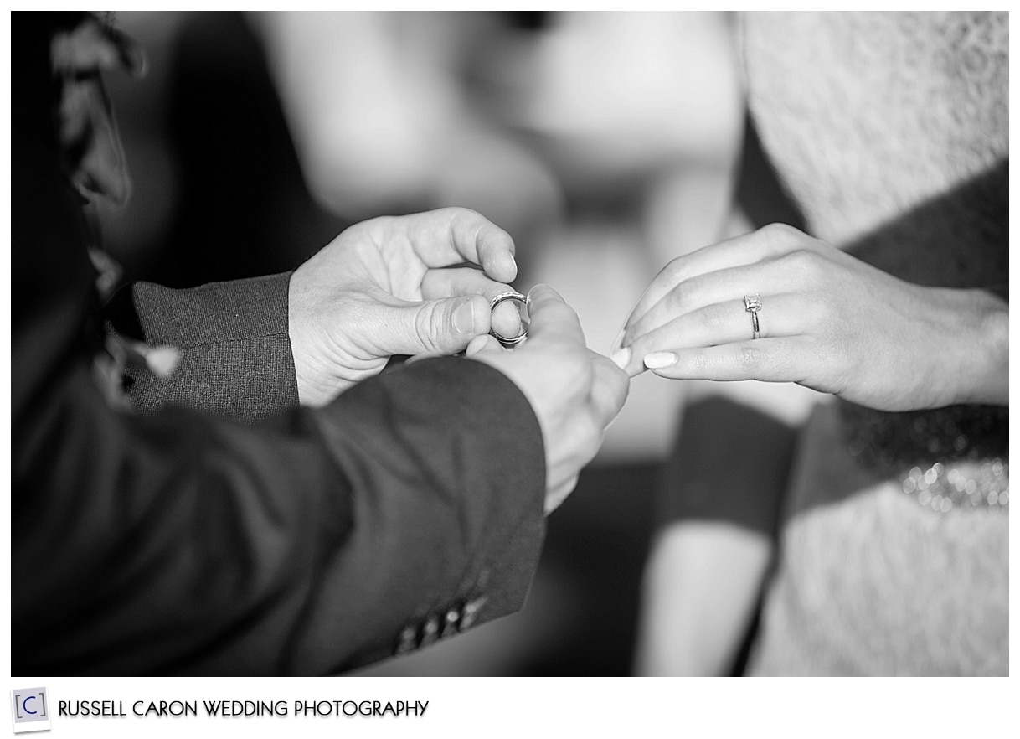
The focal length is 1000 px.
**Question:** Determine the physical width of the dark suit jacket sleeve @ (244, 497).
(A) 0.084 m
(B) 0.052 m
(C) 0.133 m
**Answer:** C

